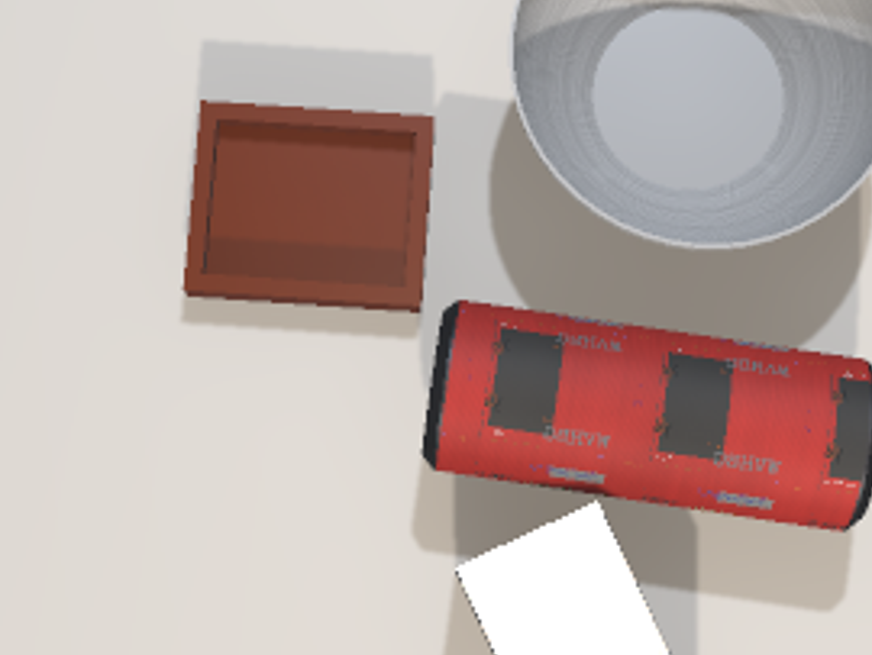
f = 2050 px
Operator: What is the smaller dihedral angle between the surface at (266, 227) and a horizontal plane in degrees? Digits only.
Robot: 0
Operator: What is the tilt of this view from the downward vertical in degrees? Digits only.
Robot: 9
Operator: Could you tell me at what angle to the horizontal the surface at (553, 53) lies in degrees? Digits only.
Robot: 55
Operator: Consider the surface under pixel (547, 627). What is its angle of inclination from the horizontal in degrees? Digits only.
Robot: 0
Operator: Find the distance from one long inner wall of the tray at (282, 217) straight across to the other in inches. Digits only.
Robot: 2
